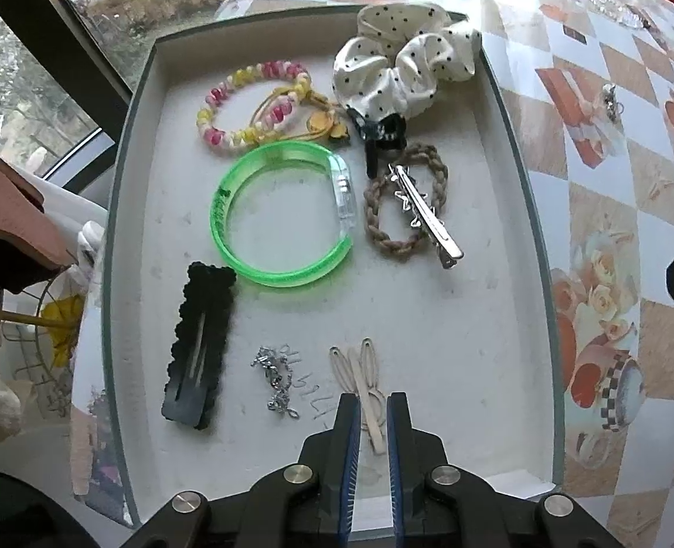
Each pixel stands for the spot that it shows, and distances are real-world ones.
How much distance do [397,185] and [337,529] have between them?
166 mm

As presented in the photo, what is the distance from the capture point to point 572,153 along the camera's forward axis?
7.91 inches

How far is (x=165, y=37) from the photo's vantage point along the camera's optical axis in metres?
0.185

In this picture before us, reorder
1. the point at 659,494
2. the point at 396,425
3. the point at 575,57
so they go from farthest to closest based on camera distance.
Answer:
the point at 575,57 > the point at 659,494 > the point at 396,425

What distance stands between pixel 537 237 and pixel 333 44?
18.0 centimetres

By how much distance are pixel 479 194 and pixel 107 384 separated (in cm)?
21.8

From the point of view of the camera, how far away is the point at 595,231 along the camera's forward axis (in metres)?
0.187

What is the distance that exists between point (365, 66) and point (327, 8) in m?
0.056

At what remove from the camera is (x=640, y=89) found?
21.9cm

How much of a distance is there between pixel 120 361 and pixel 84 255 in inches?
21.30

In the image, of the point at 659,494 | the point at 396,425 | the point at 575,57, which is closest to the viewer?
the point at 396,425

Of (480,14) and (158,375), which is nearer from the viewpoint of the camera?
(158,375)

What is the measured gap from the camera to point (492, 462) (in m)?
0.157

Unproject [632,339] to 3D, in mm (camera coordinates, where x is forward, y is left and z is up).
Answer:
(170, -186, -37)

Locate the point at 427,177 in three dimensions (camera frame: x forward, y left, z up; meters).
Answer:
(0.192, -0.049, 0.054)

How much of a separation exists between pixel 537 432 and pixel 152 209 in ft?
0.806

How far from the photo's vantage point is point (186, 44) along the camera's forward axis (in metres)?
0.194

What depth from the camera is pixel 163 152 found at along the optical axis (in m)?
0.201

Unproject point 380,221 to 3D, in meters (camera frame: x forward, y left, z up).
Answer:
(0.186, -0.022, 0.028)

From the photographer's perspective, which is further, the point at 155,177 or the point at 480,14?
the point at 480,14

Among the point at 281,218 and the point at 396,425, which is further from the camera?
the point at 281,218

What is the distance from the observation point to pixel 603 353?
16.9 cm

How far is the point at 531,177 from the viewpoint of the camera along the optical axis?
0.197m
